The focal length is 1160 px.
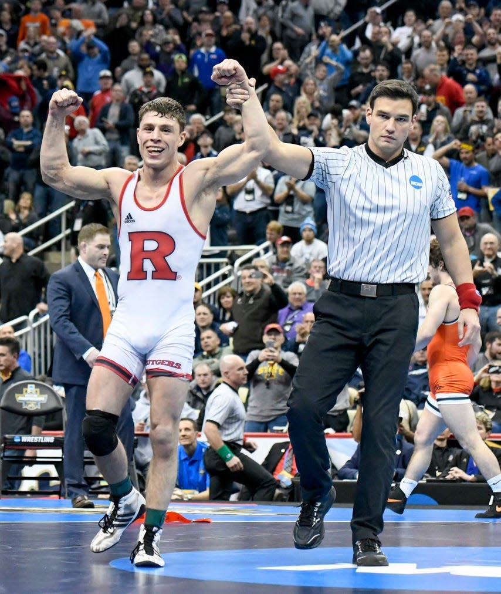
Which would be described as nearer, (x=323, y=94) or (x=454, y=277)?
(x=454, y=277)

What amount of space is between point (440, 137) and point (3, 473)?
25.5 ft

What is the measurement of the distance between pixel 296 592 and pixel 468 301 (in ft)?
6.24

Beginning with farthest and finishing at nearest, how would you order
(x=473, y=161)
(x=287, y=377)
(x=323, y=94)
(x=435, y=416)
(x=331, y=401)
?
(x=323, y=94) → (x=473, y=161) → (x=287, y=377) → (x=435, y=416) → (x=331, y=401)

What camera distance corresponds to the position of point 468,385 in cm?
823

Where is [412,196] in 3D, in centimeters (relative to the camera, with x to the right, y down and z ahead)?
(74, -46, 530)

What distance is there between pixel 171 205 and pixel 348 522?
3213 millimetres

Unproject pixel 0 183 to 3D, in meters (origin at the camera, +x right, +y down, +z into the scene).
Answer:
(-3.83, -1.74, 17.86)

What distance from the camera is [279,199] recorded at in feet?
52.0

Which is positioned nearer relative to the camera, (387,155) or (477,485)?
(387,155)

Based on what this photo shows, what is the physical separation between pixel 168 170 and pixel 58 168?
0.54 meters

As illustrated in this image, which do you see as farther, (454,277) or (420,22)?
(420,22)

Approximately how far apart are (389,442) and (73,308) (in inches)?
173

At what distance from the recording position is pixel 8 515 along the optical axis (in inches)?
309

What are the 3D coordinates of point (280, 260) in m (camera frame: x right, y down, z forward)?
(0.38, -0.47, 14.78)

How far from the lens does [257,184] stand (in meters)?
15.9

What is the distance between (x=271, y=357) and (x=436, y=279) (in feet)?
11.5

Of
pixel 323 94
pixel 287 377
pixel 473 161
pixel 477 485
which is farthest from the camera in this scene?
pixel 323 94

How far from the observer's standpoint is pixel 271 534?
6660 millimetres

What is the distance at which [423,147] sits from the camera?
15.6 meters

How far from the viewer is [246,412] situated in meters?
12.2

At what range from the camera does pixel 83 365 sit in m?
9.00

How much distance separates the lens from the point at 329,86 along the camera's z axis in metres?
18.4
